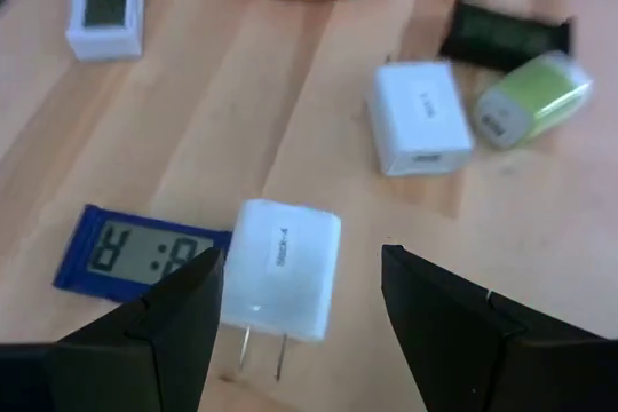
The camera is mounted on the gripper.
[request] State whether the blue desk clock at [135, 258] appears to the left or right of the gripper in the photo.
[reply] Left.
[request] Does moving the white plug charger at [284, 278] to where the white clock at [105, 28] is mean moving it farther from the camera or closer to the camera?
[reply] Farther.
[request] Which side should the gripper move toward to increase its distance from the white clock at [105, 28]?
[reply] Right.
